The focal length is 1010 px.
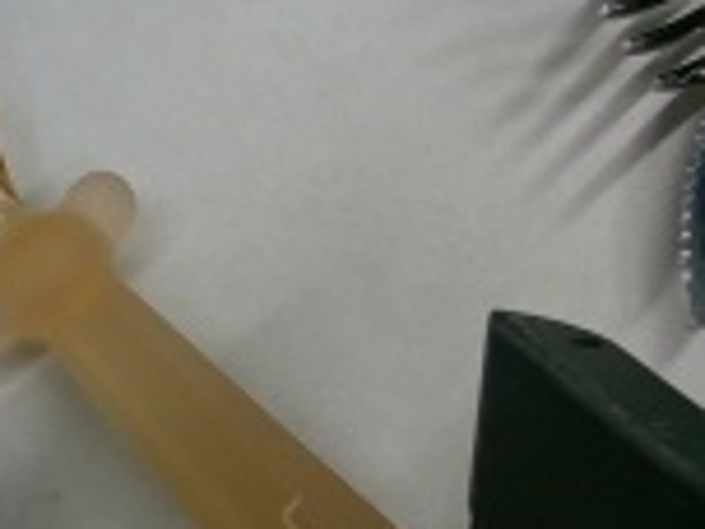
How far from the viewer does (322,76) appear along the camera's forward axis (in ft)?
0.451

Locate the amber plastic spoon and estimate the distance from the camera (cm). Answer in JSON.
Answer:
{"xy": [146, 387], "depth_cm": 11.1}

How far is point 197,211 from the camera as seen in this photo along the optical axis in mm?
127

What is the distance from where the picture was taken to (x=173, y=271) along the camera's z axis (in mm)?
123

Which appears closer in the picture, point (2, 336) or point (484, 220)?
point (2, 336)

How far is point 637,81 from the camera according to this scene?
0.494ft

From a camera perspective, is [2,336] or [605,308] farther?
[605,308]

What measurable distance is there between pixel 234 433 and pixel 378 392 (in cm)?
2.3

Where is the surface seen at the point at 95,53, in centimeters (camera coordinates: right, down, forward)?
(-3.4, -2.8, 12.9)

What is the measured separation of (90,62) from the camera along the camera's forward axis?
0.422 feet

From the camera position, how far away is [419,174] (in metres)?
0.137

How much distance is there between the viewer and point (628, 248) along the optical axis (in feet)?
0.467

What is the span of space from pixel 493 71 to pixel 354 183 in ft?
0.087

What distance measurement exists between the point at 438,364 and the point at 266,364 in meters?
0.022

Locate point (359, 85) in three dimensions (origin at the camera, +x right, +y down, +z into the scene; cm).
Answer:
(0.0, -2.4, 13.9)

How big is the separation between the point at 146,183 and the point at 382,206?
31 mm

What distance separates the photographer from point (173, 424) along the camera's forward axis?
11.0 centimetres
